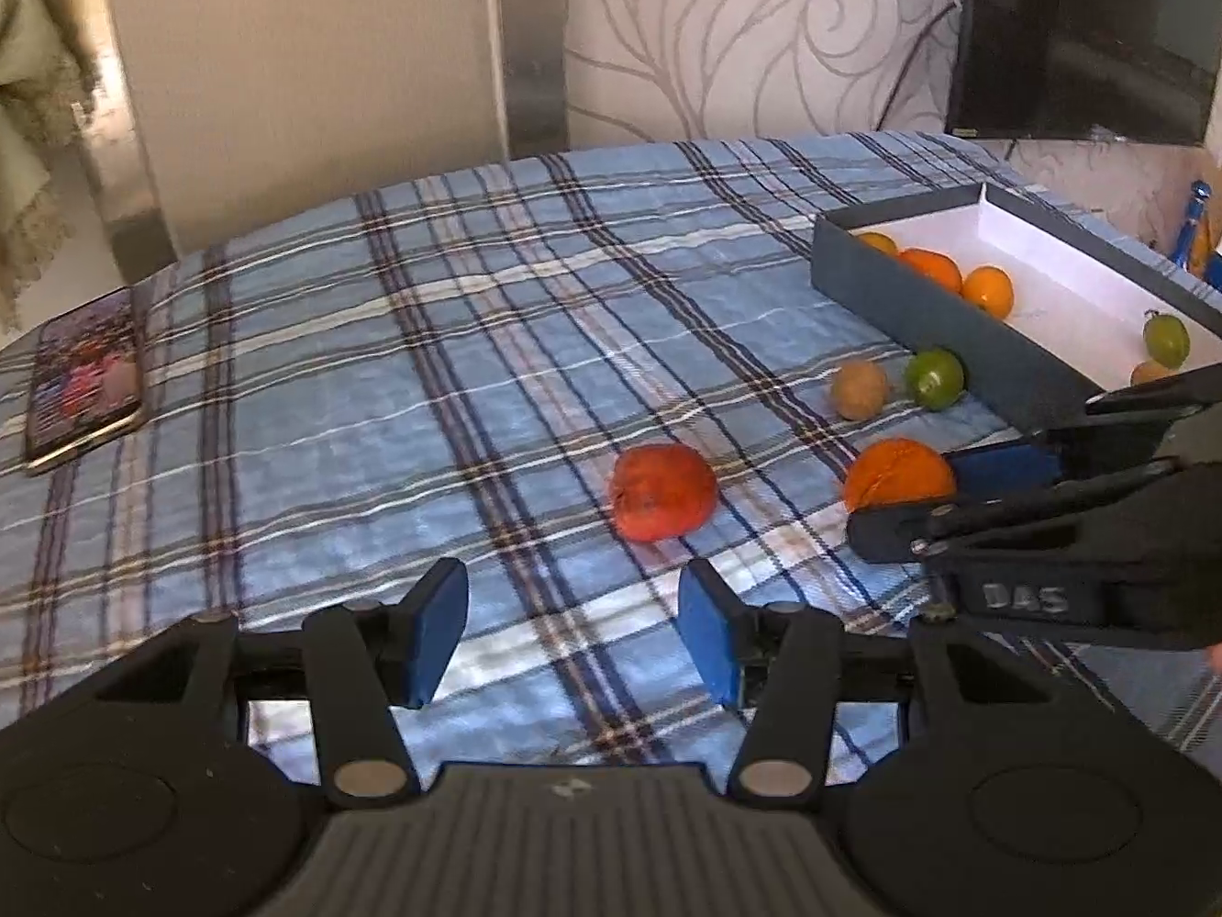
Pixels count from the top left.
Which word wrongly describes where the phone is relative to the red fruit at column 661, row 493, left or right?
1: right
2: left
Answer: 1
Exchanging the phone with the red fruit at column 661, row 493, does the red fruit at column 661, row 493 travel toward the image's right or left side?
1: right
2: left
Answer: 2
